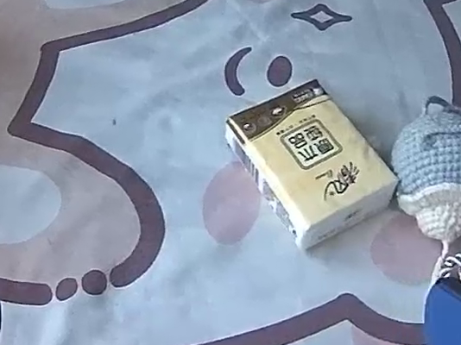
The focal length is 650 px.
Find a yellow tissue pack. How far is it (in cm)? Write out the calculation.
Pixel: (310, 164)
Endpoints: (271, 99), (355, 224)
Span in pixels = √((355 - 271)² + (224 - 99)²) = 151 px
Actual span ≈ 7.6 cm
Depth = focal length × actual span / span in pixels = 650 × 7.6 / 151 = 32.7 cm
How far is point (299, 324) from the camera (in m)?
0.281
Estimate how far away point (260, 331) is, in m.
0.280
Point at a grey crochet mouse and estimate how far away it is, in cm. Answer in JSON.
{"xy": [443, 164], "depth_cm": 28.1}
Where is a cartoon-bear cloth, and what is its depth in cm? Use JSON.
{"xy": [127, 21], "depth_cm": 40.4}
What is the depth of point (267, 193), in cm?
31.2
